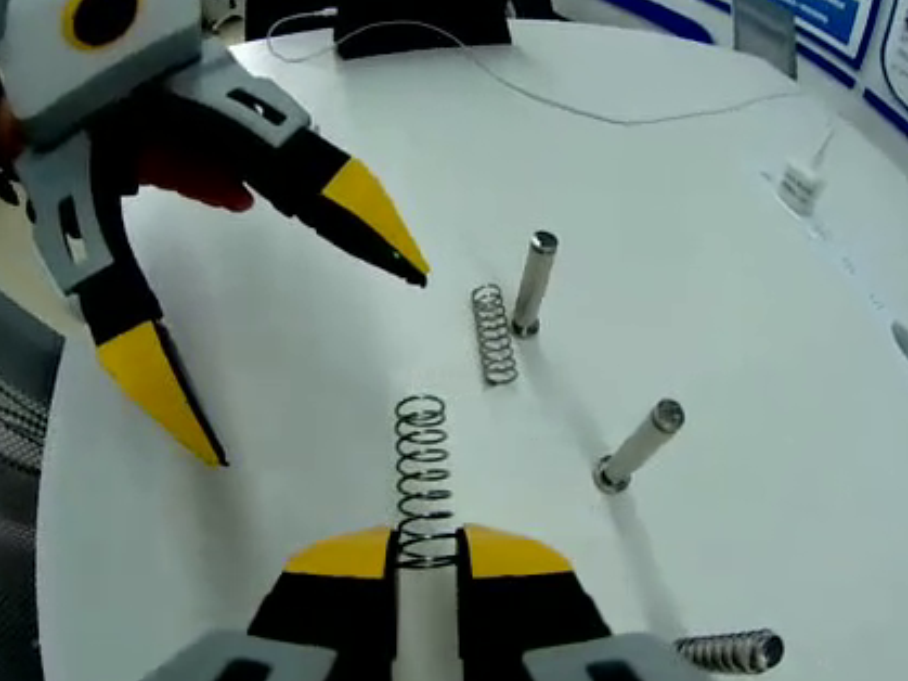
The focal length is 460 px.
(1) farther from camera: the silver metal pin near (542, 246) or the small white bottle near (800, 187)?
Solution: The small white bottle.
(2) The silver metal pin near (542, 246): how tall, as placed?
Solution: 57 millimeters.
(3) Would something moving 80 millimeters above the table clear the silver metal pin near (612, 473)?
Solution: Yes.
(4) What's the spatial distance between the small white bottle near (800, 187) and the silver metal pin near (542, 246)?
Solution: 317 millimeters.
